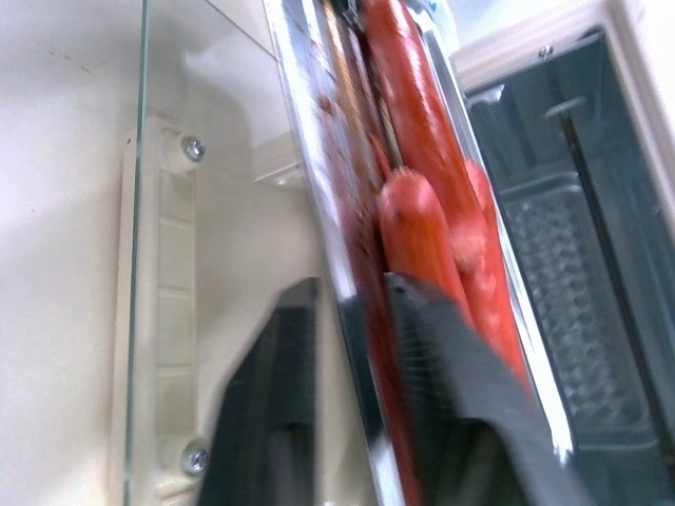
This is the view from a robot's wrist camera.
is the camera less than 20 centimeters away from the point at (451, 174)
Yes or no?

yes

So how far away from us is the point at (394, 215) in this picture, in cm?

approximately 10.7 centimeters

how far away is the point at (454, 175) from the camera in this shot
Report lengths in cm.

approximately 12.2 centimeters

What's the camera depth reading for the point at (95, 252), in cm?

approximately 16.5 centimeters

